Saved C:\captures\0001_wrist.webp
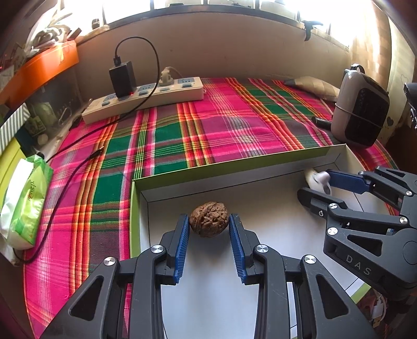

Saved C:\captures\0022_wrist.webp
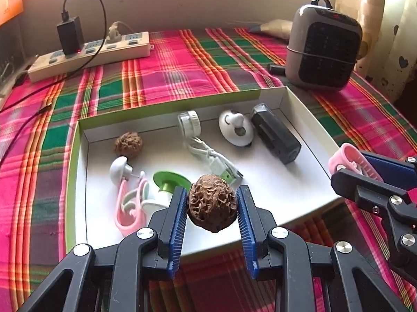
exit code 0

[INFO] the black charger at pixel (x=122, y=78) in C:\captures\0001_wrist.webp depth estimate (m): 0.225
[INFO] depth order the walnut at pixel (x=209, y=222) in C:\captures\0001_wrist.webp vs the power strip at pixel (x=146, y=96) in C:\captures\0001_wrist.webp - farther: power strip
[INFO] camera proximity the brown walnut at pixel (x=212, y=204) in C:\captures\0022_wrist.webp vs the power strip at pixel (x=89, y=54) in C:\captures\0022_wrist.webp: brown walnut
